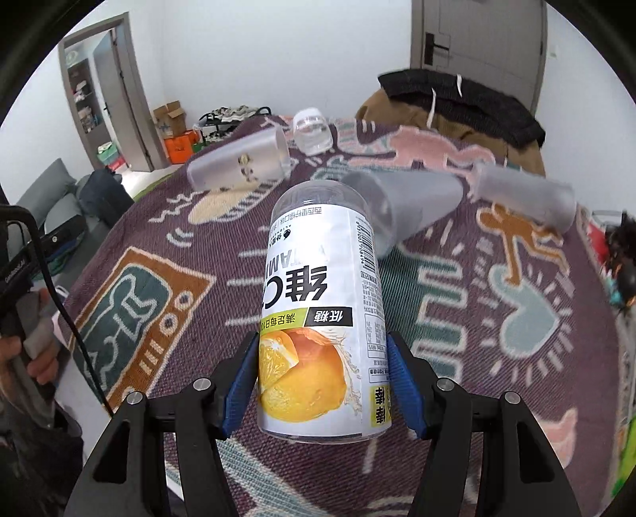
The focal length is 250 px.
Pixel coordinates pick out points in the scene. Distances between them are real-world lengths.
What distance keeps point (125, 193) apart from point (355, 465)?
1637mm

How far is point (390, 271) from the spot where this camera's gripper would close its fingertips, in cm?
13.1

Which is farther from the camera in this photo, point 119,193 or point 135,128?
point 135,128

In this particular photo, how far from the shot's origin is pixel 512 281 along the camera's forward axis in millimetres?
217

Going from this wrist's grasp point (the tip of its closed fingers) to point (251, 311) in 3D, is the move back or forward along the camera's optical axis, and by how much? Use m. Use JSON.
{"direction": "forward", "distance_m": 0.084}

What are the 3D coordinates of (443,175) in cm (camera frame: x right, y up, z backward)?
(14.7, 11.9, -25.3)

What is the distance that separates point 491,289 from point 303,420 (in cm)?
23.3

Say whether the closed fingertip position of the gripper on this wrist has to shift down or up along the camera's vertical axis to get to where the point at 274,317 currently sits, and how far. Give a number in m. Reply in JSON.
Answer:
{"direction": "up", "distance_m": 0.018}

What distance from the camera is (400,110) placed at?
533 mm

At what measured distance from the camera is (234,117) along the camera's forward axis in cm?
149.9

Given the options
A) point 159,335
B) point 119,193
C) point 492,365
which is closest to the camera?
point 492,365

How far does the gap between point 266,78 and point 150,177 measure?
1.73 m

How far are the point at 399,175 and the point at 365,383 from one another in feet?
0.64

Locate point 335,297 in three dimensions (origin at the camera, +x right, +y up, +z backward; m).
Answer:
(0.005, -0.010, -0.095)

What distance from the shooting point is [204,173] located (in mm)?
317

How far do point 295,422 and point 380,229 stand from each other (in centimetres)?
17.3

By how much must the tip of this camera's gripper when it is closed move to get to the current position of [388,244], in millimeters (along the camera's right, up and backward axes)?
(57, 61, -76)

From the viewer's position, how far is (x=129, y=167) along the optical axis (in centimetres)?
231.4

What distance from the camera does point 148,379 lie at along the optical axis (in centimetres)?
17.0

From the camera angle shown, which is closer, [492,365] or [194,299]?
[492,365]

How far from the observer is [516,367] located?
158mm

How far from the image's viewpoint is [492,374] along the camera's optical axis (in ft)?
0.52

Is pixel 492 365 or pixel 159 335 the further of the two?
pixel 159 335

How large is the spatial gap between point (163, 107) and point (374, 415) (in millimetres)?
2904

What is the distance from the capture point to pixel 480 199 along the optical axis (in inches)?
12.15

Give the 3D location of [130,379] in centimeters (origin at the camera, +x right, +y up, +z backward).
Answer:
(-18.6, -10.4, -16.7)

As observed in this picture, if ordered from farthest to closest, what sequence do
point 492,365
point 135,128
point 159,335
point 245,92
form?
1. point 135,128
2. point 245,92
3. point 159,335
4. point 492,365
